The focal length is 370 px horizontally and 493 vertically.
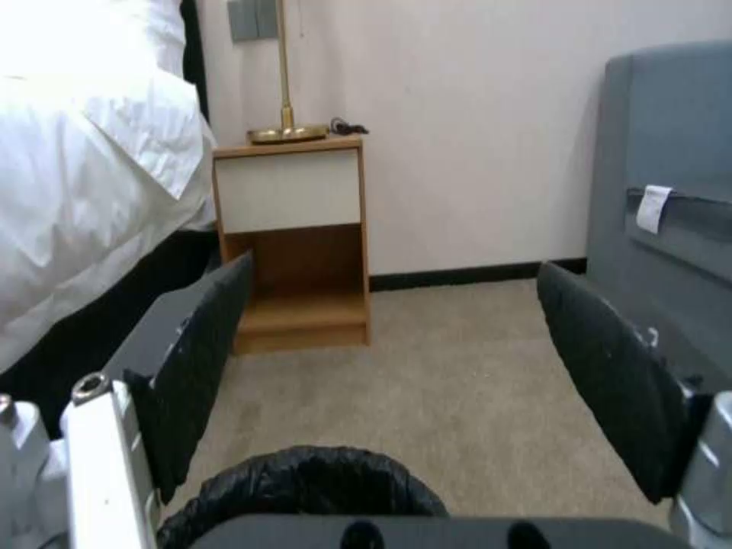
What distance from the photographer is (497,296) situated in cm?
128.7

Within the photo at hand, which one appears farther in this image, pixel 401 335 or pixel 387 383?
pixel 401 335

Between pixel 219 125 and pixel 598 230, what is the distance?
1.321m

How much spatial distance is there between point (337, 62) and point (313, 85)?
9.6 centimetres

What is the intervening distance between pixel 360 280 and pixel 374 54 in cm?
56.1

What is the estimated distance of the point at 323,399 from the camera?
34.97 inches

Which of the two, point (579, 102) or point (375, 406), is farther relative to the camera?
point (579, 102)

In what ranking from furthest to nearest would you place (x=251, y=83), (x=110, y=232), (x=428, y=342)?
1. (x=251, y=83)
2. (x=428, y=342)
3. (x=110, y=232)

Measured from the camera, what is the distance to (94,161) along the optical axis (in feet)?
1.835

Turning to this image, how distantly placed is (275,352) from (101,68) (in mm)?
640

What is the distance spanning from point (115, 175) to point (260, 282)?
0.730 meters

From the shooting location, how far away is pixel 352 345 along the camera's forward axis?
3.550 ft

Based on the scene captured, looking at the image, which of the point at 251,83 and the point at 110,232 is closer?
the point at 110,232

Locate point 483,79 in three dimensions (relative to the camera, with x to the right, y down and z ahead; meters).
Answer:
(0.390, -0.487, 1.240)

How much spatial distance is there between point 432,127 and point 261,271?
0.703 m

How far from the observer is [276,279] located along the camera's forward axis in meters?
1.322

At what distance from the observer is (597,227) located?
1.284 meters

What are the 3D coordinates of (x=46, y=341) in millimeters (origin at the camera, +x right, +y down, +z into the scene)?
(-411, 66, 470)

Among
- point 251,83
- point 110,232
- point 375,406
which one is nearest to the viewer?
point 110,232

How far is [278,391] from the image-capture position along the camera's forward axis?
0.917 metres

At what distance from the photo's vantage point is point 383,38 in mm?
1207

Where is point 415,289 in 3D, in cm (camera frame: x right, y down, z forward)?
(18.2, 4.3, 137.2)

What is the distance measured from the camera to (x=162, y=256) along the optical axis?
0.776 meters
